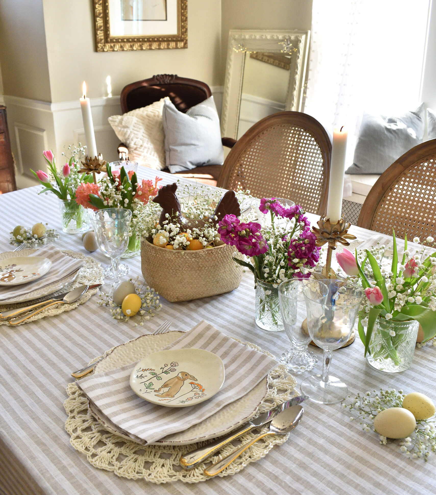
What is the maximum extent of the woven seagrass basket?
209 millimetres
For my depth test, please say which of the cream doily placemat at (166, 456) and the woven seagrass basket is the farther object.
the woven seagrass basket
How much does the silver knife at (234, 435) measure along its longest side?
219 millimetres
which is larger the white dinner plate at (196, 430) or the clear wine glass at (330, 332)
the white dinner plate
